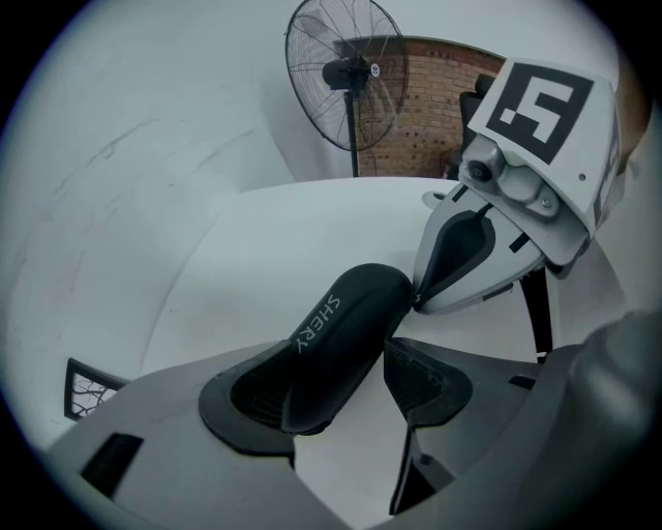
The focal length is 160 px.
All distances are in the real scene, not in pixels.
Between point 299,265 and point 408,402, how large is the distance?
0.19 m

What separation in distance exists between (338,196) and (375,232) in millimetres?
122

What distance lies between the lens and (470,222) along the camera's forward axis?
9.7cm

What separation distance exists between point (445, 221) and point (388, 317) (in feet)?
0.31

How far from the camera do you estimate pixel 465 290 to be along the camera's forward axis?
0.292ft

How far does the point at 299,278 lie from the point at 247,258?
0.11 m

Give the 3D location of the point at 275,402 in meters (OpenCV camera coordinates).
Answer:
(-0.035, 0.083, 0.072)

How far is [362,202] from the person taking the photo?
27.5 cm

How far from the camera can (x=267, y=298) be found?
197 millimetres

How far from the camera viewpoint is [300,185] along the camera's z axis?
1.139ft

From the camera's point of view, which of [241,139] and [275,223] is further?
[241,139]

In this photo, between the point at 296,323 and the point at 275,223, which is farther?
the point at 275,223

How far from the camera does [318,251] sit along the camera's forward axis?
0.23 metres

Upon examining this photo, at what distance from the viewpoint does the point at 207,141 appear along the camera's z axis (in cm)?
26.6

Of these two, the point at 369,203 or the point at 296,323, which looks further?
the point at 369,203

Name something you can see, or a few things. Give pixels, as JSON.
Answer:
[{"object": "dark glasses case", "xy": [345, 316]}]

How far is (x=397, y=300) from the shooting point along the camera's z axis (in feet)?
0.38

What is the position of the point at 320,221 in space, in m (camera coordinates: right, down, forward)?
(-0.023, -0.073, 0.264)
